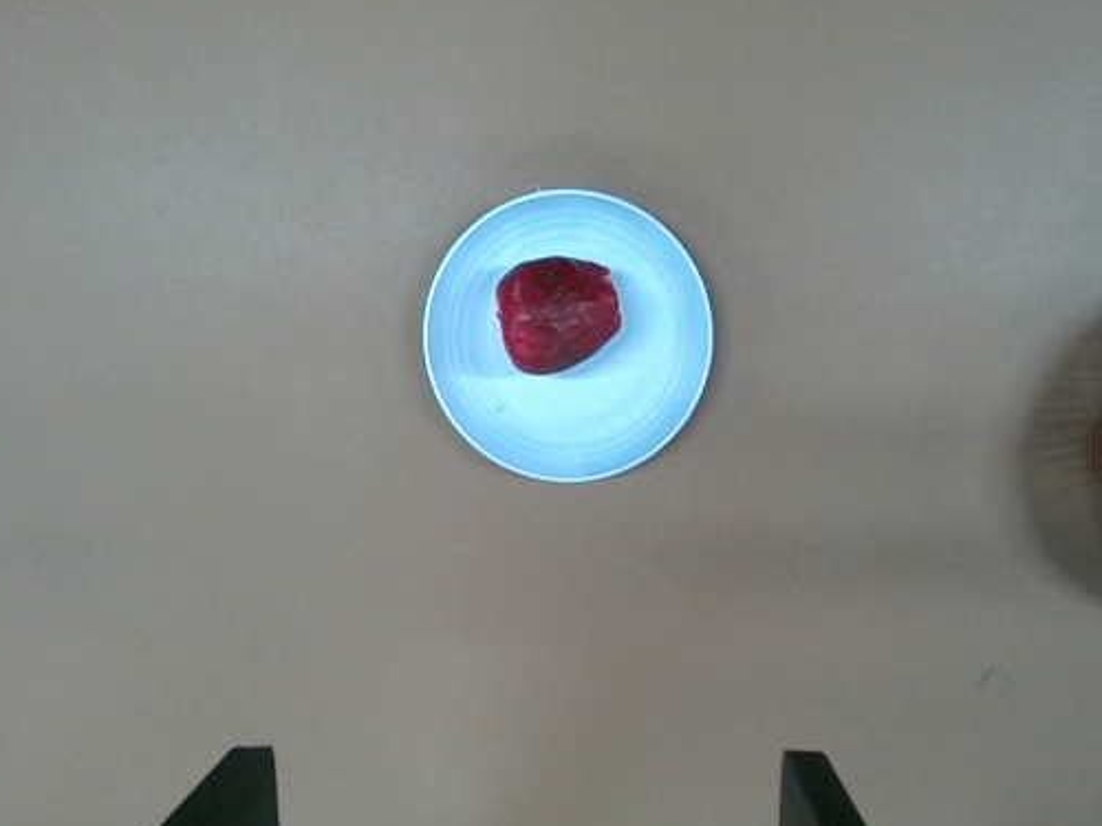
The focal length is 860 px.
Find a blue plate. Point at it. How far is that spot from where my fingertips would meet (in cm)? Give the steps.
Where the fingertips would meet: pixel (528, 801), depth ≈ 16.4 cm
Blue plate: pixel (582, 424), depth ≈ 61.7 cm
Forward = object depth - fingertip depth = 61.7 - 16.4 = 45.3 cm
Right of the fingertips ≈ 1.1 cm
Down from the fingertips ≈ -10.2 cm
Straight-line distance = sqrt(forward^2 + right^2 + down^2) = sqrt(45.3^2 + 1.1^2 + (-10.2)^2) = 46.4 cm
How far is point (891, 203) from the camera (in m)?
0.590
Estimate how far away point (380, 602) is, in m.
0.655
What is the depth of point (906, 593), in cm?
64.6
